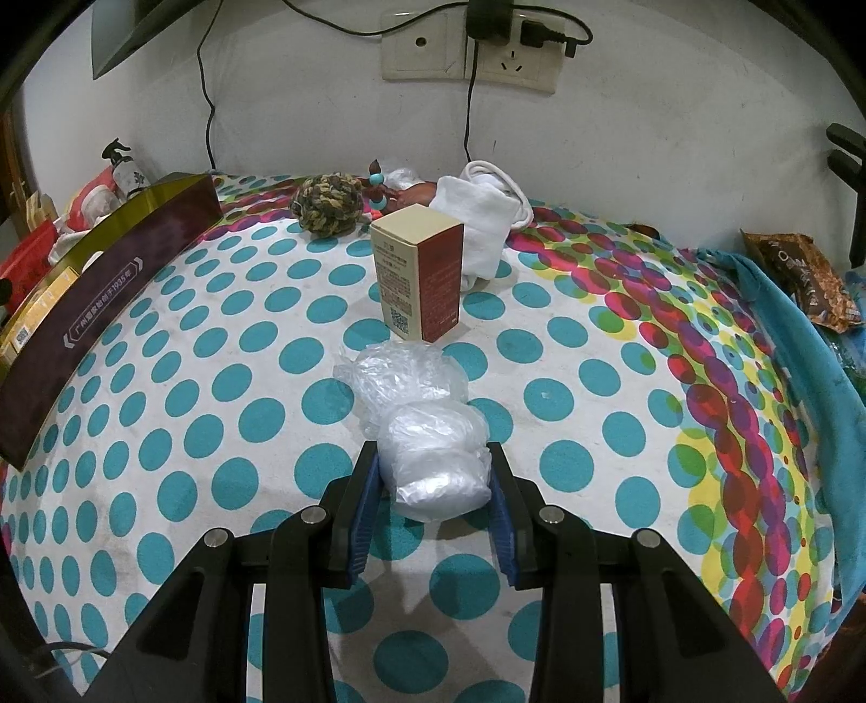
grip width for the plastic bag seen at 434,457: 0.035 m
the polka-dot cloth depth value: 0.153 m
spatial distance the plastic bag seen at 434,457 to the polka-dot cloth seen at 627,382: 0.118 m
